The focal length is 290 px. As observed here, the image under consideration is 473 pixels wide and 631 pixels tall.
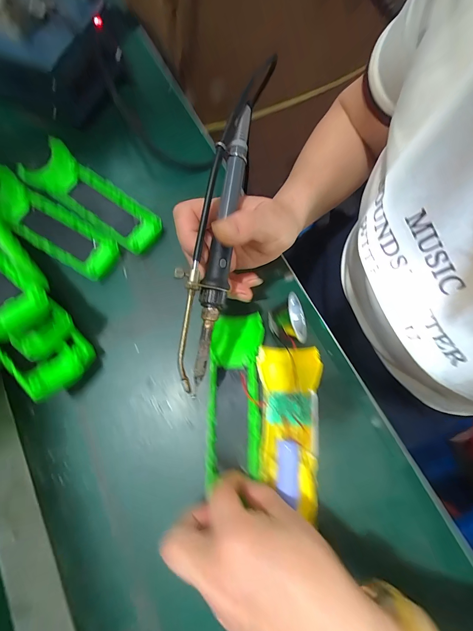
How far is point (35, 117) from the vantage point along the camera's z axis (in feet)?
1.270

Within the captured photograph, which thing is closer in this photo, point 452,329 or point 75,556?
point 452,329

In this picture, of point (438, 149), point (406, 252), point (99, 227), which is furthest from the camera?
point (99, 227)

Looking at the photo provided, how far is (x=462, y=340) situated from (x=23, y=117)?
560mm

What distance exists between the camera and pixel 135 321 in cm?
29.9

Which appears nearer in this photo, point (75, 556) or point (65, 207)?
point (75, 556)

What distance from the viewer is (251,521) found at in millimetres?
176

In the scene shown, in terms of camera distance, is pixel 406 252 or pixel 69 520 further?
pixel 69 520

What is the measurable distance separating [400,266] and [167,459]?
26.3cm

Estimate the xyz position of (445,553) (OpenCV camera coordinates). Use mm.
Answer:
(168, 191, 235)

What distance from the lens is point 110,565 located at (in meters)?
0.241

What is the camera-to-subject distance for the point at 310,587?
149 millimetres

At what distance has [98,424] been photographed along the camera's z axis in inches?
10.72

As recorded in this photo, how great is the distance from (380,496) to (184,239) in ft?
0.870

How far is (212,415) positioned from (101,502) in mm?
126

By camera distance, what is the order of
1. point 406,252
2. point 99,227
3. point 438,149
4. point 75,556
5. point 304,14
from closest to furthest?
point 438,149 < point 406,252 < point 75,556 < point 99,227 < point 304,14

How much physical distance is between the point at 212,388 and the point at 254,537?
113 mm

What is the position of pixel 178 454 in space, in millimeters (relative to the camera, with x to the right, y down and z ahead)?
(-55, 132, 277)

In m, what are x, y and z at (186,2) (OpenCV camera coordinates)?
(-0.079, -0.490, 0.457)

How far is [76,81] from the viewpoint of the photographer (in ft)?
1.103

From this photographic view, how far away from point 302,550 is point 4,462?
258mm

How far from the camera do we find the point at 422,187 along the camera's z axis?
0.201m

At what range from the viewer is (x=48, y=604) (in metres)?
0.230
